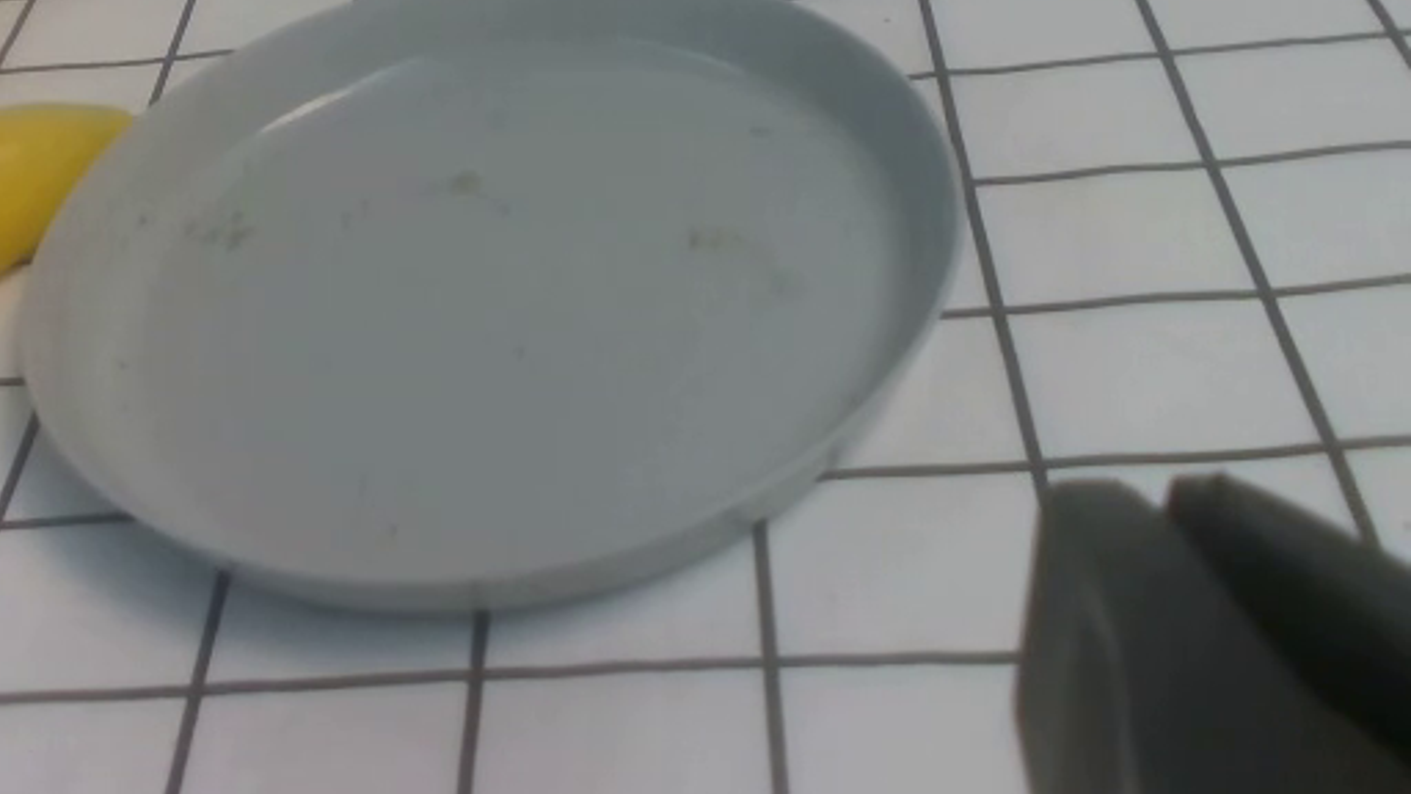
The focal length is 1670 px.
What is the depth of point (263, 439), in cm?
33.1
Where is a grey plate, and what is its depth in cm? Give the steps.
Location: (486, 282)
Edges: (20, 326), (954, 254)
Apparent span = √((954 - 20)² + (326 - 254)²) = 937 px
Real span ≈ 18.9 cm
Distance from the camera = focal length × real span / apparent span = 1670 × 18.9 / 937 = 33.7 cm
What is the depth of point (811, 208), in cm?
35.9
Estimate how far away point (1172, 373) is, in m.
0.312
